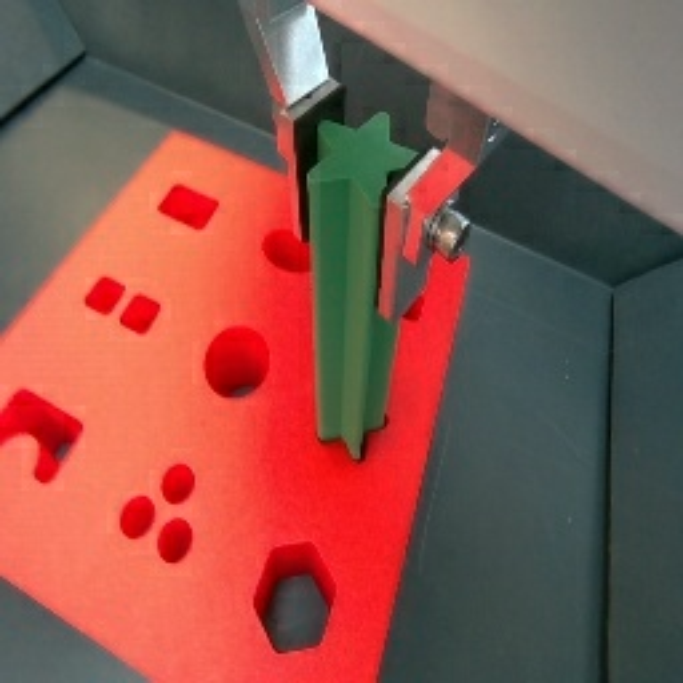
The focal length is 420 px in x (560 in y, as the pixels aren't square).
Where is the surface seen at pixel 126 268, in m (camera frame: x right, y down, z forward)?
(-0.127, -0.034, 0.254)

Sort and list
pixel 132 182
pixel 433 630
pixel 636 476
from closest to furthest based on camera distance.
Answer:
1. pixel 433 630
2. pixel 636 476
3. pixel 132 182

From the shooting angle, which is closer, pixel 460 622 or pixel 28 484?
pixel 28 484

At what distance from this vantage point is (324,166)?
12.5cm

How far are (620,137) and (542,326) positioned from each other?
0.285m

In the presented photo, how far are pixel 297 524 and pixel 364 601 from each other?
4.0 cm

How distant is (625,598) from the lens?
22.7 centimetres

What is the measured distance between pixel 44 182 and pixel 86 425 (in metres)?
0.224

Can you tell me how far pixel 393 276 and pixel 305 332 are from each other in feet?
0.408

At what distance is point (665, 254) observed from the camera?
0.313 meters

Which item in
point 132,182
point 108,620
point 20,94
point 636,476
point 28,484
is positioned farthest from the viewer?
point 20,94

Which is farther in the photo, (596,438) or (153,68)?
(153,68)

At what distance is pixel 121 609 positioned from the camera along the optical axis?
17.8 cm

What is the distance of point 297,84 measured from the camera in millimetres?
124

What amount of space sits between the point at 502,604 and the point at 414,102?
0.893ft

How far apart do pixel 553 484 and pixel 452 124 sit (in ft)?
0.745

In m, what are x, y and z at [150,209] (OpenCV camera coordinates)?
(-0.121, -0.066, 0.275)

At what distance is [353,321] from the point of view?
156 millimetres

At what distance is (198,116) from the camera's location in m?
0.403

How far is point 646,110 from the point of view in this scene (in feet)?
0.201

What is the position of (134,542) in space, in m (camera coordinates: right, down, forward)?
(-0.091, 0.069, 0.189)

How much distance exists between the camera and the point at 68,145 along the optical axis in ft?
1.215
